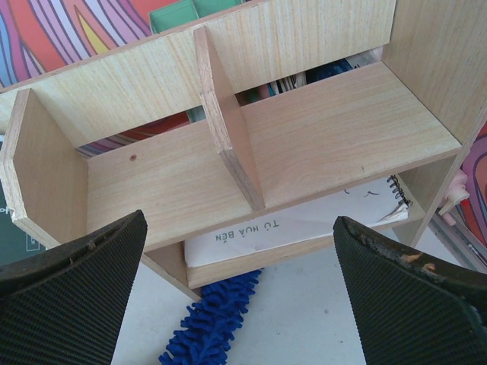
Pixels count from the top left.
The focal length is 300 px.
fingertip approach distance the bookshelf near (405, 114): 16.6cm
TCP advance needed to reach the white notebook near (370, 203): 14.0cm
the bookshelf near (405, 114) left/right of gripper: Right
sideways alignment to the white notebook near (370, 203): Right by 15.9cm
